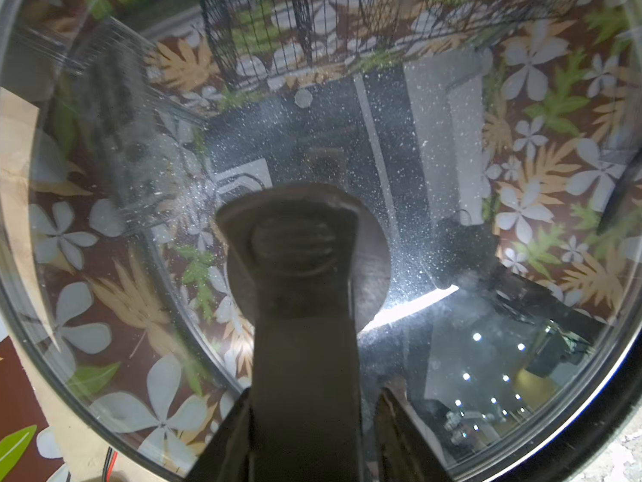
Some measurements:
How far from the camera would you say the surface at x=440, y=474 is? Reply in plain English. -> The camera is separated from the surface at x=440, y=474 by 63mm.
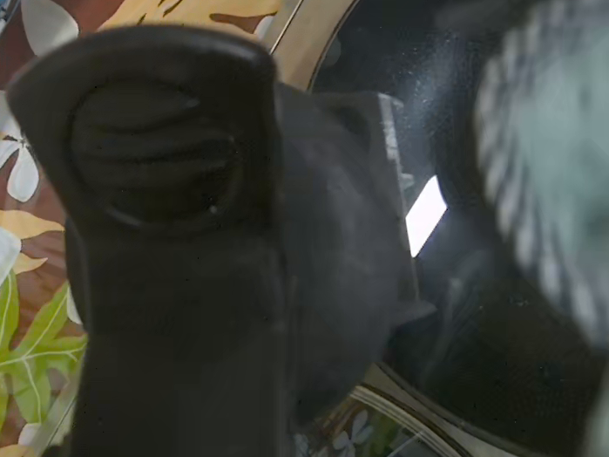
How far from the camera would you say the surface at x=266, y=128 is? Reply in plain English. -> The camera is separated from the surface at x=266, y=128 by 71mm.
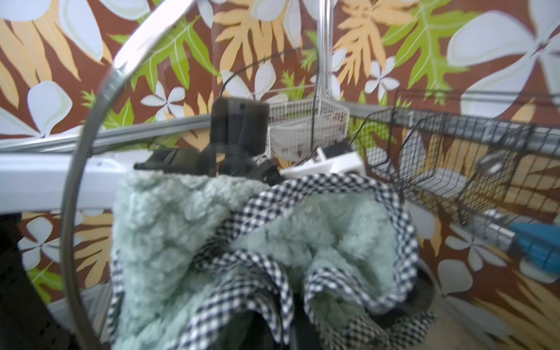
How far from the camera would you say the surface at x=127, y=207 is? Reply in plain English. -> The camera is separated from the surface at x=127, y=207 by 58mm.
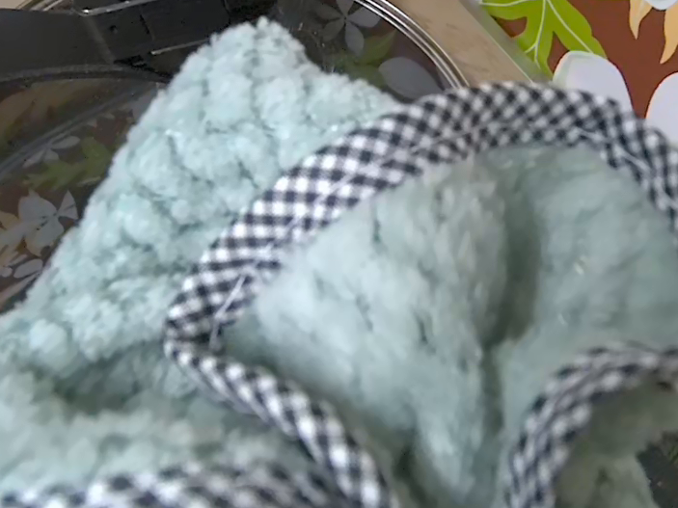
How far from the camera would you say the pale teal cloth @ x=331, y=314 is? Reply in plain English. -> The camera is separated from the pale teal cloth @ x=331, y=314 by 81mm.
